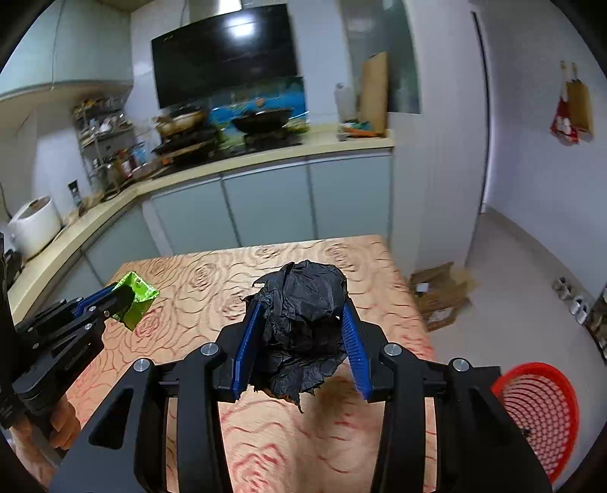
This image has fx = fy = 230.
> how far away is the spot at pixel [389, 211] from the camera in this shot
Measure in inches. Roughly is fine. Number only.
42
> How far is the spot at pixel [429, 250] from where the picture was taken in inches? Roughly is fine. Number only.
35
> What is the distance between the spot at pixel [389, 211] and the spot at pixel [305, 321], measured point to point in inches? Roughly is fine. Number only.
43
